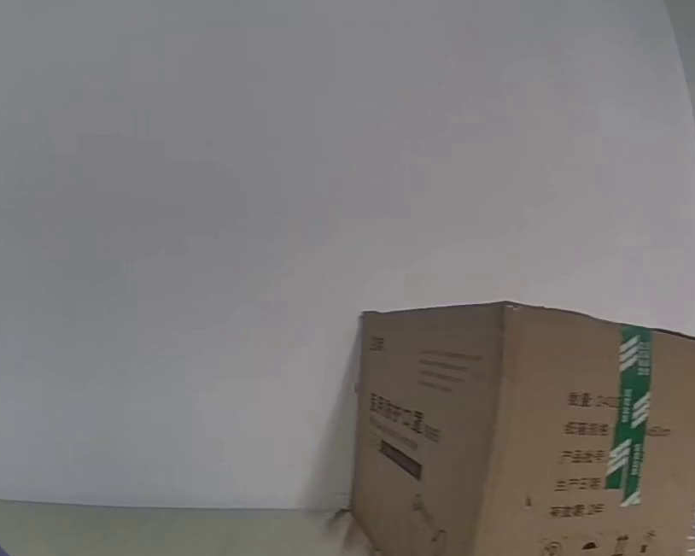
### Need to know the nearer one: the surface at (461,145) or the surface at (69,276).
surface at (69,276)

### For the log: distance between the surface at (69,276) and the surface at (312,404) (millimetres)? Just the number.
669

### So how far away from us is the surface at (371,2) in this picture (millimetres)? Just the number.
1321

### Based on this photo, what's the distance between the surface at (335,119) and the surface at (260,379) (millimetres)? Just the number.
690

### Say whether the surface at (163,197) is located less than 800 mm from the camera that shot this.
no

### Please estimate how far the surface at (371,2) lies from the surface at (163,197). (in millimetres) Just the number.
833

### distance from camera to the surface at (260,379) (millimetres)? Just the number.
1126

